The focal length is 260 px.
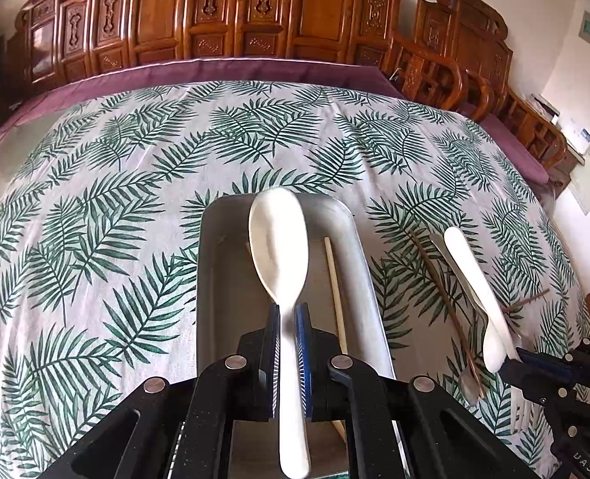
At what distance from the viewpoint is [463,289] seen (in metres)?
0.252

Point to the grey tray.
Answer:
(212, 297)

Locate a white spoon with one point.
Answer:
(472,280)

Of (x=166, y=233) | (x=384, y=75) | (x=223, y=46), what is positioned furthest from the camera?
(x=384, y=75)

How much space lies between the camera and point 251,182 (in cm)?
29.6

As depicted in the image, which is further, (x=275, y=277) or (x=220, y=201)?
(x=220, y=201)

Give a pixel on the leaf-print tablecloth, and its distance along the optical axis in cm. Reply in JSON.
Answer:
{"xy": [74, 232], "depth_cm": 22.2}

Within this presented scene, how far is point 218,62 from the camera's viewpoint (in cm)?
81.1

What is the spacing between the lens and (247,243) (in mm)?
244

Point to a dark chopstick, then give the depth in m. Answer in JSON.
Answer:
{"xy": [439, 288], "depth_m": 0.246}

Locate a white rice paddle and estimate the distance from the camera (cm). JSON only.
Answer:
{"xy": [279, 250], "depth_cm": 14.3}

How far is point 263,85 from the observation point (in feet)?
1.510

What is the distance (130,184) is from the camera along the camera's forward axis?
0.895ft

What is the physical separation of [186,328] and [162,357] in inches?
1.27

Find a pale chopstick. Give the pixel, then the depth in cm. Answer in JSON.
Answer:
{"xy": [335, 292], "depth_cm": 22.4}

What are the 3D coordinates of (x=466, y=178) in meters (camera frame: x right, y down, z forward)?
(0.301, -0.109, 0.385)

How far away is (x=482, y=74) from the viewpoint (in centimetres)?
95.3

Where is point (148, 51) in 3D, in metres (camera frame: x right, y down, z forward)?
(-0.628, -0.826, 0.797)

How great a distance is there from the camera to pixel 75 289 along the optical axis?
18.9 centimetres

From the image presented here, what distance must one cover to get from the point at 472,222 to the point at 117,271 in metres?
0.445

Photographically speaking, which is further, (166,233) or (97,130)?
(97,130)

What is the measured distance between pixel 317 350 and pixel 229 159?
284 millimetres

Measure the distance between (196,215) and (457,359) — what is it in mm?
303
